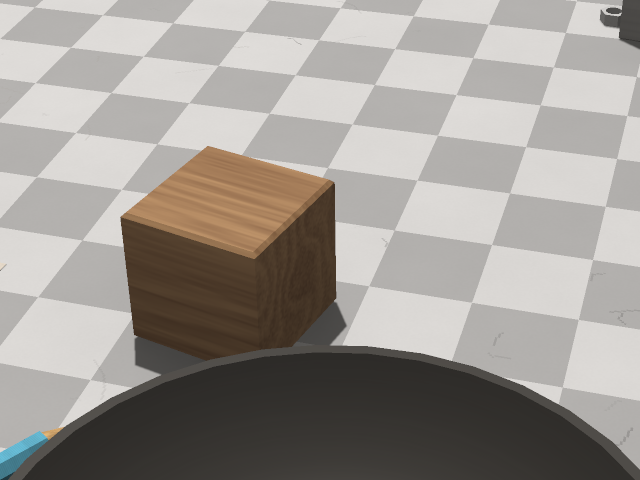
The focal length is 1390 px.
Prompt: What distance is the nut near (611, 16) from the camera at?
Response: It's about 58.0 cm away.

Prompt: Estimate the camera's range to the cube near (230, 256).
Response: 37.5 cm, roughly.

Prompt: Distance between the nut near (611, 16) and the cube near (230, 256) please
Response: They're about 27.0 cm apart.

